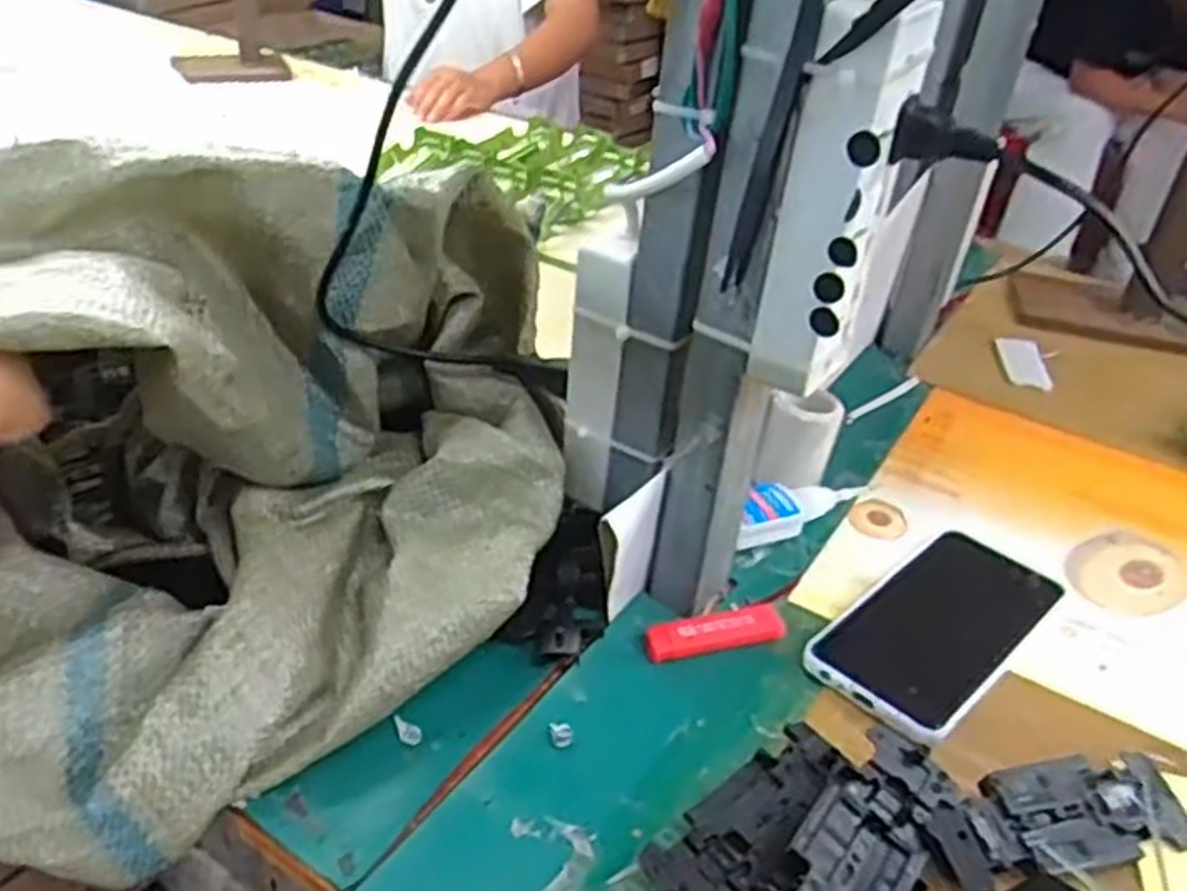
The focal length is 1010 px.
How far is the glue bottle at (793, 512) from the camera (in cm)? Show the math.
Edges: (742, 513), (865, 489)
Actual size across the line of sight ≈ 7.9 cm
Size in the image = √((865 - 742)² + (513 - 489)²) = 125 px
Depth = focal length · actual size / size in the image = 1010 · 7.9 / 125 = 63.8 cm
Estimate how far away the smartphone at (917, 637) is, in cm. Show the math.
Edges: (1001, 552), (859, 706)
Actual size across the line of sight ≈ 11.7 cm
Size in the image = √((1001 - 859)² + (706 - 552)²) = 209 px
Depth = focal length · actual size / size in the image = 1010 · 11.7 / 209 = 56.5 cm
